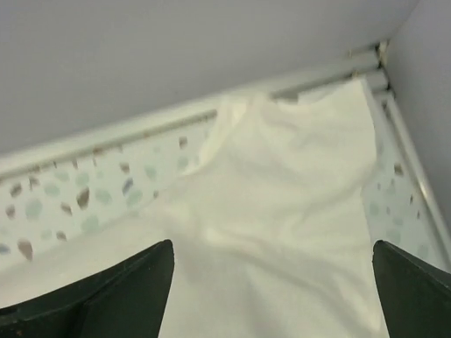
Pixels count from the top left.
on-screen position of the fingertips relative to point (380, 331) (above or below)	above
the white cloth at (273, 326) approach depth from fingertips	0.05 m
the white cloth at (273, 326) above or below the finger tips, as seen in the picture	below
